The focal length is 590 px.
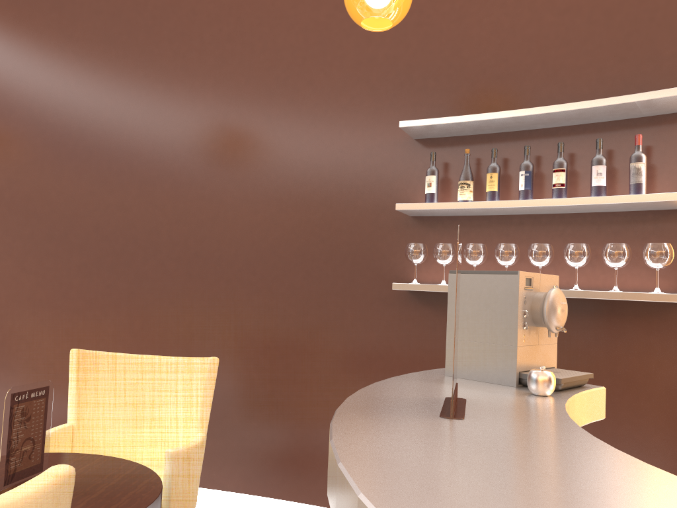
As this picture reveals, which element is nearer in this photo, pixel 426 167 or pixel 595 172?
pixel 595 172

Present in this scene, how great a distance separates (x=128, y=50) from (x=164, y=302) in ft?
5.59

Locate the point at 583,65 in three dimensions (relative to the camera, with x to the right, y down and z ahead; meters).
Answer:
(1.23, -0.94, 2.94)

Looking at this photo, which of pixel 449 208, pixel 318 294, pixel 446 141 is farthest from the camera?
pixel 318 294

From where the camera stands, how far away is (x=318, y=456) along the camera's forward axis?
11.3 ft

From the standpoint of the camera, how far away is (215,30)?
3825 mm

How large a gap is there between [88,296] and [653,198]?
3302mm

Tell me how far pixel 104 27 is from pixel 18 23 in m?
0.61

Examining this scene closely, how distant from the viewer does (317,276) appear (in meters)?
3.52

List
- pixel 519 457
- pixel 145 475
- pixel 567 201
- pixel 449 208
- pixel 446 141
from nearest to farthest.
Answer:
pixel 519 457 → pixel 145 475 → pixel 567 201 → pixel 449 208 → pixel 446 141

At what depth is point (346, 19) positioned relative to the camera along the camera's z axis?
3.58 metres

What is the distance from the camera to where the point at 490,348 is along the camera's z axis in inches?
69.9

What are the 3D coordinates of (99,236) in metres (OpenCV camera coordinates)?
(-1.57, -0.12, 3.86)

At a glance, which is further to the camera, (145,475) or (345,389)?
(345,389)

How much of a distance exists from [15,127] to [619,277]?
12.6 ft

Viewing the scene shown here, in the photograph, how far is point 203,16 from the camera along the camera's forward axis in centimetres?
385

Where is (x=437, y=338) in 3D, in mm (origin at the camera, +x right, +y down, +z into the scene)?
(542, 462, 3215)

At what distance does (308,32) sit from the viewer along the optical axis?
3.66 metres

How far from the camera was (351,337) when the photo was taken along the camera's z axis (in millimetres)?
3418

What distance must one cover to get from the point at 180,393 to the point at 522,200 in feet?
6.25

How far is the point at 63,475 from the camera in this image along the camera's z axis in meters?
1.03

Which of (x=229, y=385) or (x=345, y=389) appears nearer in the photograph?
(x=345, y=389)

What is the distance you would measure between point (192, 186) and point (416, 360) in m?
1.80
